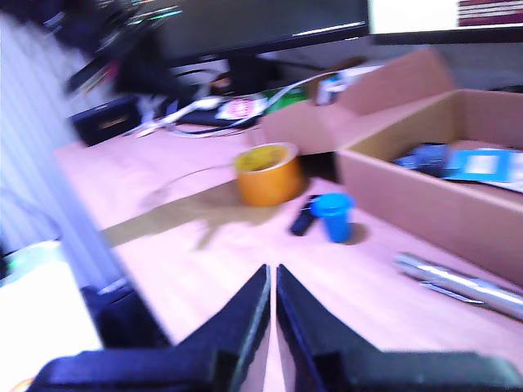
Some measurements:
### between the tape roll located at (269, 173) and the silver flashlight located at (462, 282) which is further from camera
The tape roll.

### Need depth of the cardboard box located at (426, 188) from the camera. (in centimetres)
30.9 cm.

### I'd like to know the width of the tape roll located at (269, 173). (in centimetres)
8.4 cm.

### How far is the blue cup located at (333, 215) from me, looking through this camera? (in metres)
0.349 m.

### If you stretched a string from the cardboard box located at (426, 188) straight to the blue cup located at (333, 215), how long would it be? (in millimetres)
84 mm.

